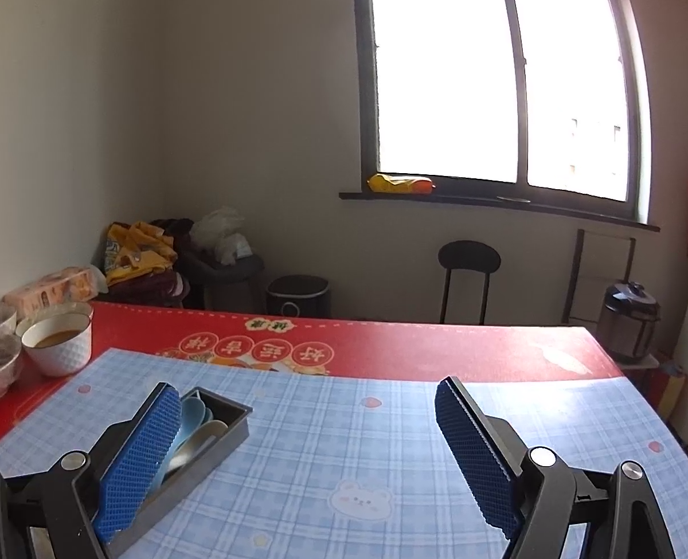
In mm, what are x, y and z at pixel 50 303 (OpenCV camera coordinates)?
(-726, 52, 660)

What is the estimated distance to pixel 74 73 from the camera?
0.743 metres

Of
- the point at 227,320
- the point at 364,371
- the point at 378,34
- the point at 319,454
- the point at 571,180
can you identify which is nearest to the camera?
the point at 319,454

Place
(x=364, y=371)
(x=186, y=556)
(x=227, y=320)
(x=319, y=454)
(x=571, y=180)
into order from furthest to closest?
(x=571, y=180)
(x=227, y=320)
(x=364, y=371)
(x=319, y=454)
(x=186, y=556)

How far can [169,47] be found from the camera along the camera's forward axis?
47.01 inches

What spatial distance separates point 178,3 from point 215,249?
3.947 ft

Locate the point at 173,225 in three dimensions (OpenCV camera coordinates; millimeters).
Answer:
(-637, -210, 1218)

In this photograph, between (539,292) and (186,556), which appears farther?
(539,292)

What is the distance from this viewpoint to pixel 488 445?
75 millimetres

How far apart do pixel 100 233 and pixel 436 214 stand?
1.235 m

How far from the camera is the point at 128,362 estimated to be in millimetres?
532

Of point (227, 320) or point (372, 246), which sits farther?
point (372, 246)

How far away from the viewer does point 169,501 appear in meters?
0.267

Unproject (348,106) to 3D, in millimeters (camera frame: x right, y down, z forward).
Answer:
(32, -666, 1258)

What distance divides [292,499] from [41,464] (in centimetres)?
32.6

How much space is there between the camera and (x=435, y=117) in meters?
1.354

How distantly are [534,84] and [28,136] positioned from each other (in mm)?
1900

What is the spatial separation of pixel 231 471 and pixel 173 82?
1542 mm

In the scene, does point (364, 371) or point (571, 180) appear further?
point (571, 180)

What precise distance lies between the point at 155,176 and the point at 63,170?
51.3 cm

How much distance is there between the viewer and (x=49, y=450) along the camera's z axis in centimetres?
30.1

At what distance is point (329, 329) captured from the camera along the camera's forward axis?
685mm

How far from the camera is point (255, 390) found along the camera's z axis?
488 millimetres
